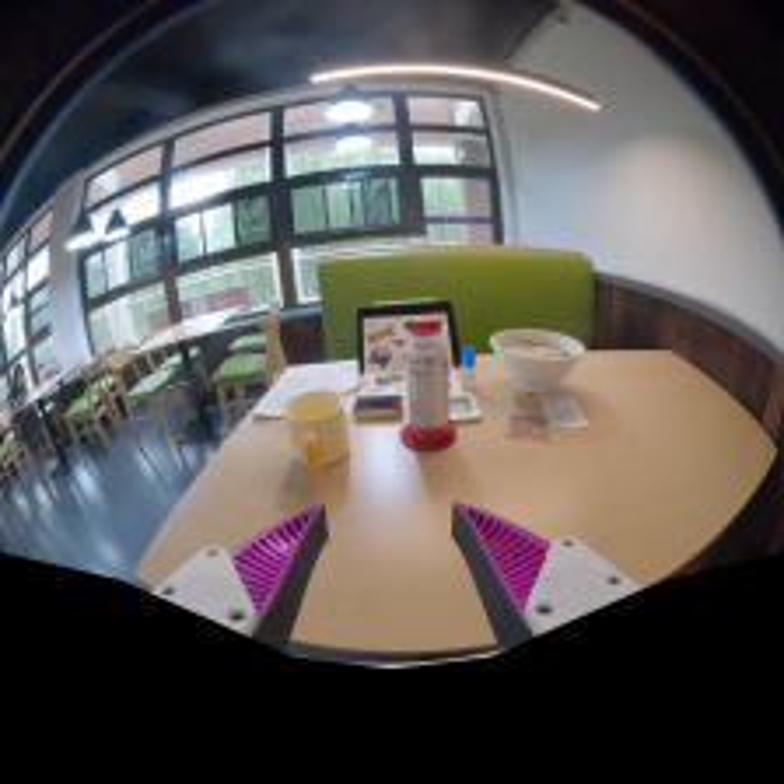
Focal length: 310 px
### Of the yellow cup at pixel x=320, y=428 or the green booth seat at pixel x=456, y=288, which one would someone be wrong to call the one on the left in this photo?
the green booth seat

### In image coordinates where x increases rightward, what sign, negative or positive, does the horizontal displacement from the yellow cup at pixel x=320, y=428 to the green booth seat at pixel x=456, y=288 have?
positive

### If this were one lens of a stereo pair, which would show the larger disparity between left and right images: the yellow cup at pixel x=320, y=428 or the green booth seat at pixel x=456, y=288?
the yellow cup

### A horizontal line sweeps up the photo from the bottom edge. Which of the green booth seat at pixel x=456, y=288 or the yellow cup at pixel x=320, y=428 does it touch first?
the yellow cup

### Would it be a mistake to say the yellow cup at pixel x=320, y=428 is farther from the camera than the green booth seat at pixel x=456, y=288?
yes

